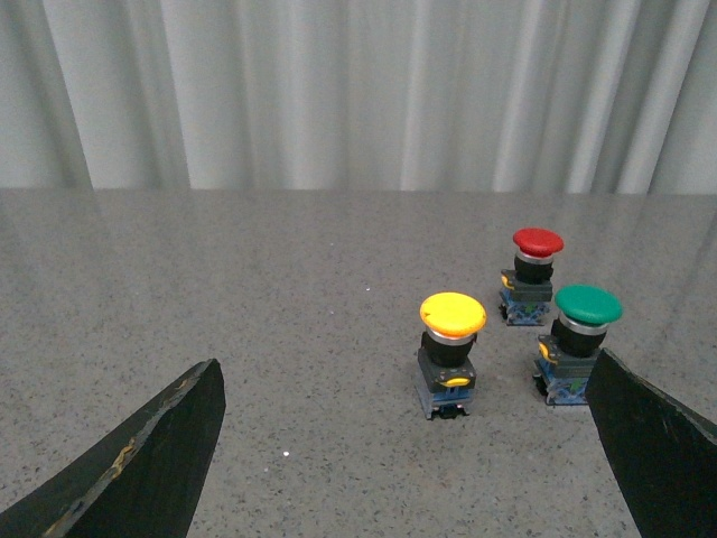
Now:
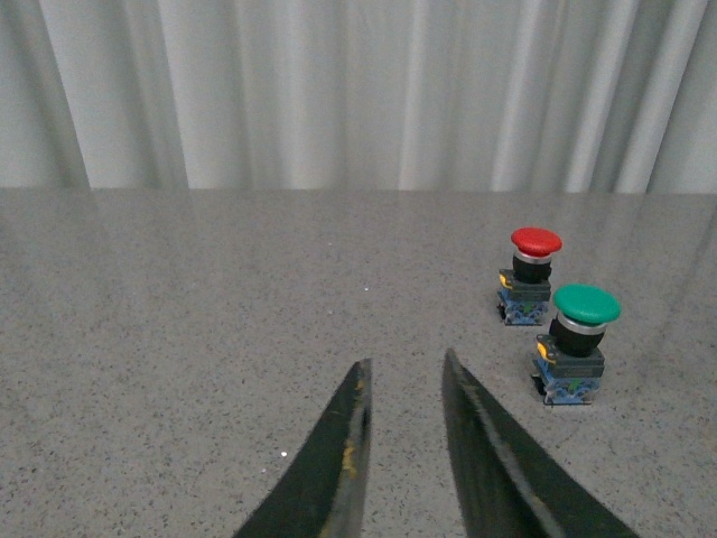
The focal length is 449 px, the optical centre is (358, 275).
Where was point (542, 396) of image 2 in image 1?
[544, 396]
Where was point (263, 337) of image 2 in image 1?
[265, 337]
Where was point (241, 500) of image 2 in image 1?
[243, 499]
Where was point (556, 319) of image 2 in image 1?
[557, 320]
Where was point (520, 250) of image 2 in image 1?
[522, 250]
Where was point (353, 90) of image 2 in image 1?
[355, 90]
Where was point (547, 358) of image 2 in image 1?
[548, 358]
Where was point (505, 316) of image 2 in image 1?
[507, 317]
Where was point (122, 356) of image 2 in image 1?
[125, 356]
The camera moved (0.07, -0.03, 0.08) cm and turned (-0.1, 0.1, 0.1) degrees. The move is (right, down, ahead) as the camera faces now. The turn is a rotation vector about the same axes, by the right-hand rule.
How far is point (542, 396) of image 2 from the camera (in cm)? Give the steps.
Same point in image 1: (544, 396)
Lens distortion: small
With the camera's turn undone = (544, 396) rotated by (0.1, -0.1, -0.1) degrees = (543, 395)
Shift in x = 543 − 542 = 1 px, too small to triangulate
Depth ≈ 30.6 cm
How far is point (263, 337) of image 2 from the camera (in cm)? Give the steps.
Same point in image 1: (265, 337)
Lens distortion: small
With the camera's turn undone = (265, 337) rotated by (0.1, -0.1, -0.1) degrees = (264, 336)
Shift in x = 264 − 263 = 1 px, too small to triangulate
Depth ≈ 35.9 cm
